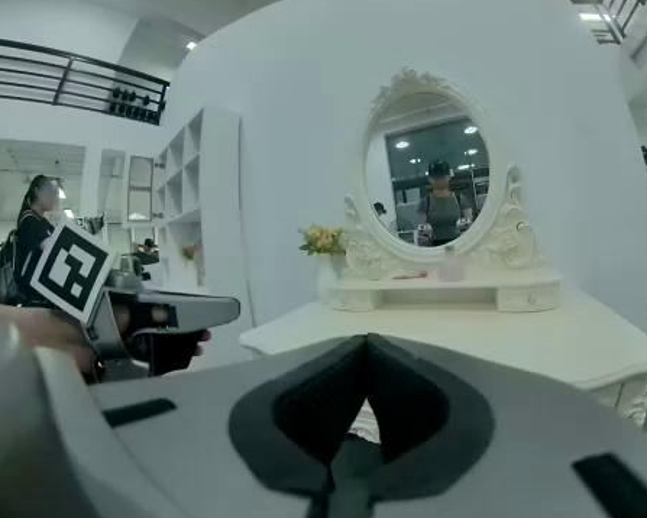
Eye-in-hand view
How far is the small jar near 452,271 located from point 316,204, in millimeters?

About 627 millimeters, straight-line.

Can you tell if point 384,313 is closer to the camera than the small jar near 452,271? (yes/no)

no

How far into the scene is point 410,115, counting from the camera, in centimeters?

It's about 64.4 centimeters away.

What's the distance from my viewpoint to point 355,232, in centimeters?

Looks like 81.6 centimeters.

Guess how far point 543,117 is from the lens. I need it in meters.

That's 0.369 meters.

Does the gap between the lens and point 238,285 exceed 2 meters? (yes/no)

no

